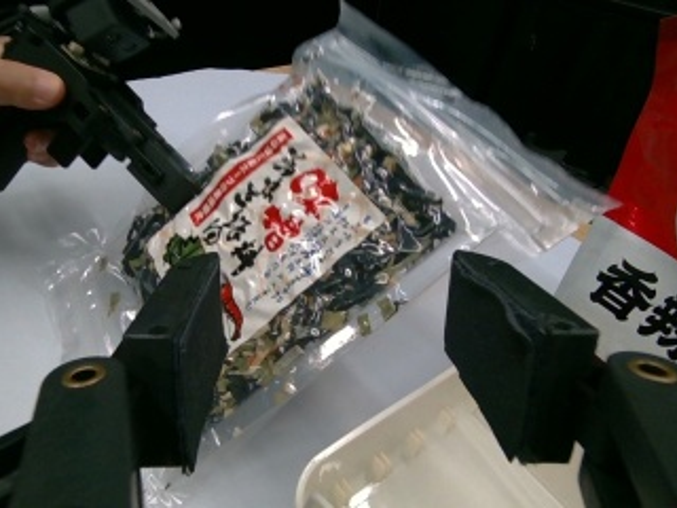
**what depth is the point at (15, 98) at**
about 9.3 inches

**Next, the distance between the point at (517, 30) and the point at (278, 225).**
about 60.3 inches

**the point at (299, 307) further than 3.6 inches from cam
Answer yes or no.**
yes

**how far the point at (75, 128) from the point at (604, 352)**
about 12.2 inches

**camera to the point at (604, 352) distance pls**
about 9.6 inches

